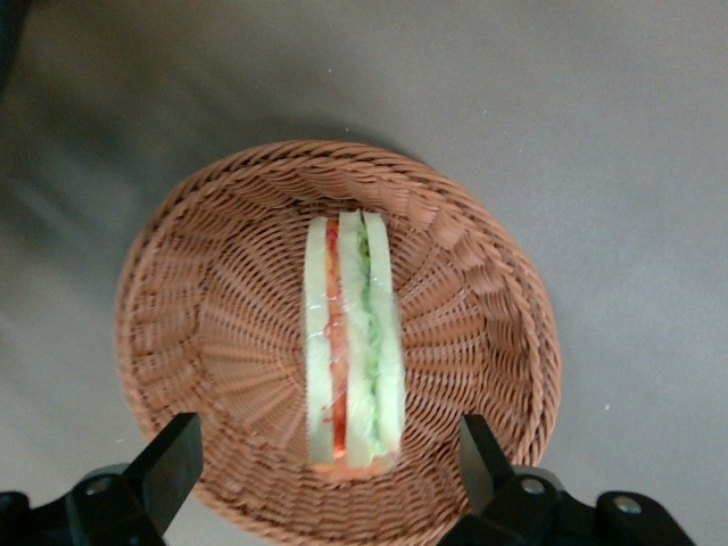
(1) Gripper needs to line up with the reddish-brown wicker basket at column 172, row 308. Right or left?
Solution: Left.
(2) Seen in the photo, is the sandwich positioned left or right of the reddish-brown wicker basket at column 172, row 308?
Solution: Right.
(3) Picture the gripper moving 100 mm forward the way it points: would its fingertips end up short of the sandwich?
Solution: No.
